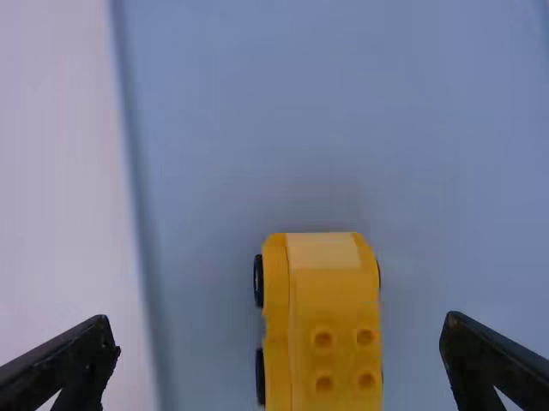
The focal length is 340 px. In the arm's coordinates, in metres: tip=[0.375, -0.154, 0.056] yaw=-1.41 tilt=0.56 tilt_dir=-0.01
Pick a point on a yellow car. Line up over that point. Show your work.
Yellow car: pixel (331, 291)
Where the gripper would land: (266, 303)
Offset right in the picture ≈ 0.024 m
Offset up in the picture ≈ 0.006 m
Picture right, in the arm's axes = (cos(yaw), sin(yaw)) = (cos(-1.41), sin(-1.41)) = (0.160, -0.987)
Picture up, in the arm's axes = (-sin(yaw), cos(yaw)) = (0.987, 0.160)
Move = offset right × picture right + offset up × picture up = 0.024 × (0.160, -0.987) + 0.006 × (0.987, 0.160) = (0.010, -0.023) m
Target = tip + move = (0.375, -0.154) + (0.010, -0.023) = (0.385, -0.177) m
Length of the move = √(0.010² + (-0.023)²) = 0.025 m
Already lined up (within 0.02 m)? 0.025 ≥ 0.02, so no
